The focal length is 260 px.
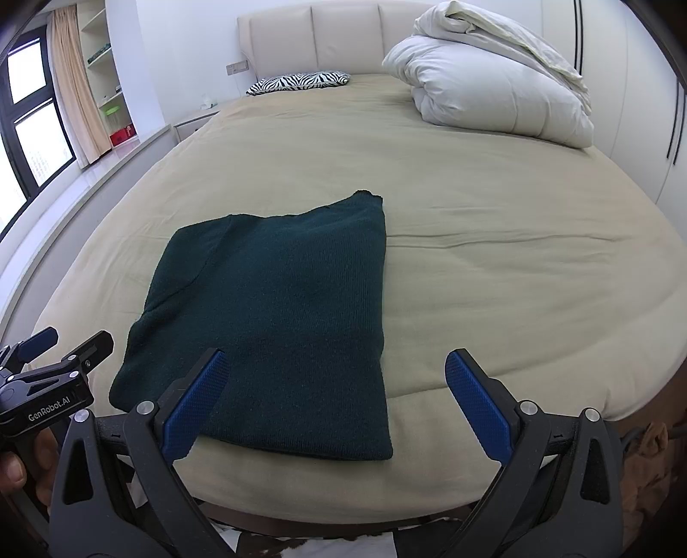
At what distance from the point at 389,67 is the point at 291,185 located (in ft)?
1.975

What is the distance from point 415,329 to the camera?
0.210 m

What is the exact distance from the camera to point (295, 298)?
0.237 m

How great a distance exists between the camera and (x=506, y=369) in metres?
0.175

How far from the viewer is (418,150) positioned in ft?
1.455

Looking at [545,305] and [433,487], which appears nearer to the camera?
[433,487]

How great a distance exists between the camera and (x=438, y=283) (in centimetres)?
23.9

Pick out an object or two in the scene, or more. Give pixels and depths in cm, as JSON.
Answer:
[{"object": "beige bedsheet", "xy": [493, 266], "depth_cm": 24.5}]

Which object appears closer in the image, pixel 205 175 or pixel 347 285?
pixel 347 285

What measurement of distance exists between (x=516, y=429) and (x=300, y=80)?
1470 millimetres

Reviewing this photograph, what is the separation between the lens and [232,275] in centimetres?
26.1

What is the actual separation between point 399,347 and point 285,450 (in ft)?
0.378

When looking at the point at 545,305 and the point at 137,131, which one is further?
the point at 137,131

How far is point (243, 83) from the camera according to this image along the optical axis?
4.648 ft

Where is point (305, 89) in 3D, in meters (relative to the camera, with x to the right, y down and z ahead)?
(-0.173, -0.945, 1.119)

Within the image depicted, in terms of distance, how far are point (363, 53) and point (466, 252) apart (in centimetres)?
156.3

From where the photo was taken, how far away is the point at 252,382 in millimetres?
185

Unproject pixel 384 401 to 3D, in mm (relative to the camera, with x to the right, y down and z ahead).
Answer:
(31, 88, 170)
